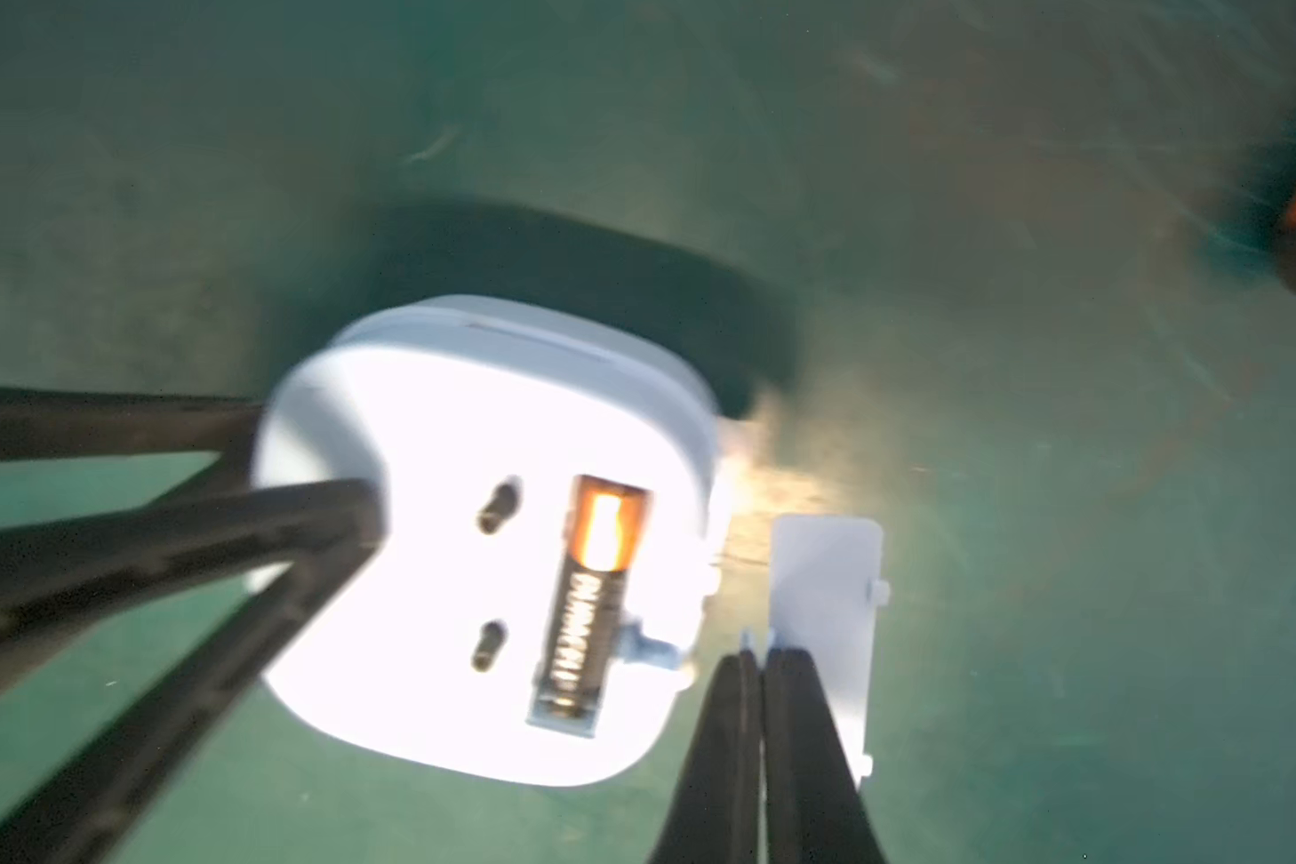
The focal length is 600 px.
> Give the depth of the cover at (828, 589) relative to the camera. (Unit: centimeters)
9.4 centimeters.
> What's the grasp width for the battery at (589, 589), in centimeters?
1.3 centimeters.
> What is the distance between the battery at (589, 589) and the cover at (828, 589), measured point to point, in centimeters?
5.0 centimeters.
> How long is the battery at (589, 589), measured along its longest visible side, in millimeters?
52 millimeters.
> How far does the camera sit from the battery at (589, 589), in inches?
4.6 inches.
